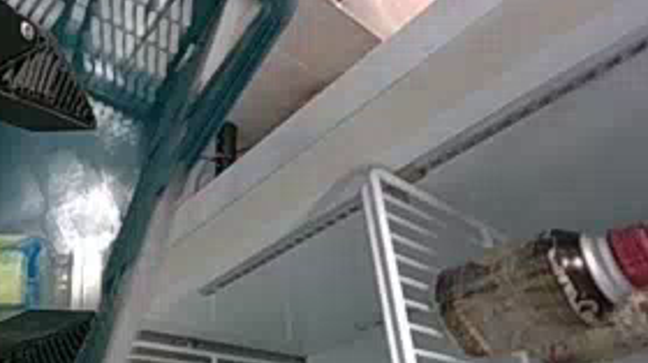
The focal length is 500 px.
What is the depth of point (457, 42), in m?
0.295
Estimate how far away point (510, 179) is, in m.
0.418
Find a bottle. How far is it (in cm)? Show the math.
Position in the image: (542, 287)
Endpoints: (537, 237), (570, 334)
Size in pixels = √((570 − 537)² + (334 − 237)²) = 102 px
Actual size ≈ 6.0 cm
Distance = focal length × actual size ÷ size in pixels = 500 × 6.0 ÷ 102 = 29.4 cm
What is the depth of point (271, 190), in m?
0.426
